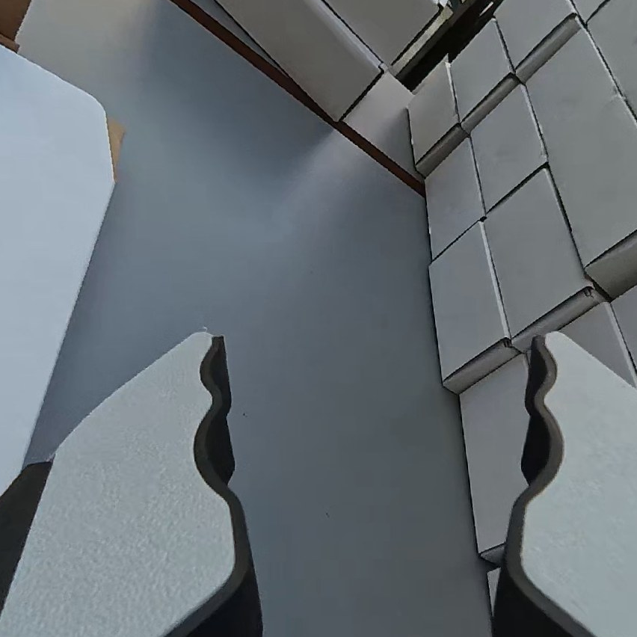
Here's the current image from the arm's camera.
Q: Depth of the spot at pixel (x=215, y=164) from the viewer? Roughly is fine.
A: ~0.35 m.
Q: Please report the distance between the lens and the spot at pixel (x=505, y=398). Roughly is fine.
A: ~0.33 m.
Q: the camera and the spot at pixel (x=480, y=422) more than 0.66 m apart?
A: Nope.
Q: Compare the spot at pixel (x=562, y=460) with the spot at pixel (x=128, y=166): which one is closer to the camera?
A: The spot at pixel (x=562, y=460).
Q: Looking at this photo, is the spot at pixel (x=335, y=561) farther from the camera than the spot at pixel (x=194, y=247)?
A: Nope.
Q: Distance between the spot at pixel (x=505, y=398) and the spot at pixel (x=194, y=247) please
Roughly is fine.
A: ~0.19 m.
